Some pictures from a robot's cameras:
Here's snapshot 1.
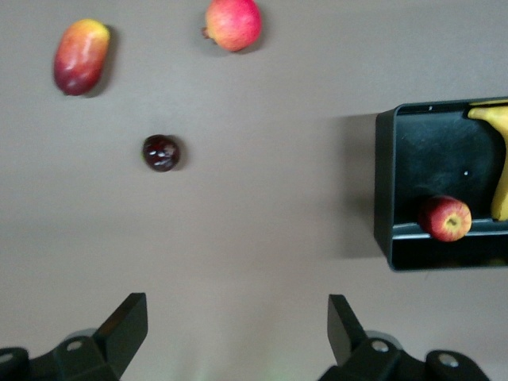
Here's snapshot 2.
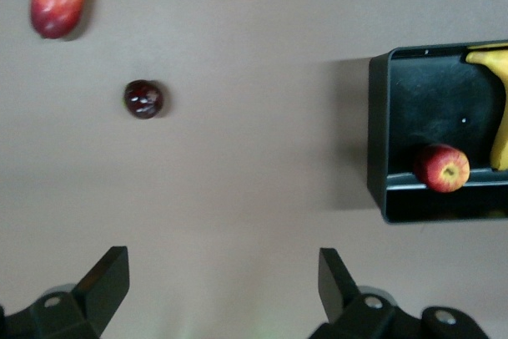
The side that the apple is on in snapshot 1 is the right.
